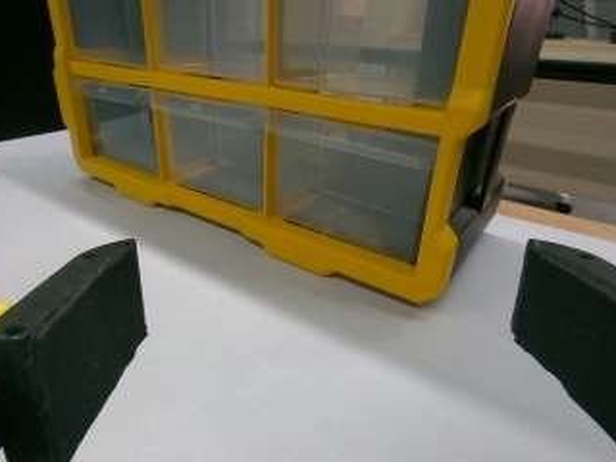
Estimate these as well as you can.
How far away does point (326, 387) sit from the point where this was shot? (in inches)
7.9

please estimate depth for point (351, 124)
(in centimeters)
24.4

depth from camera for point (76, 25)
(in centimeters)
37.1

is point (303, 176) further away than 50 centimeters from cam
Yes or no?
No

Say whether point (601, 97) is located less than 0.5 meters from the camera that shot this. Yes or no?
No

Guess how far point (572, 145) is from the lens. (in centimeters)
125.7

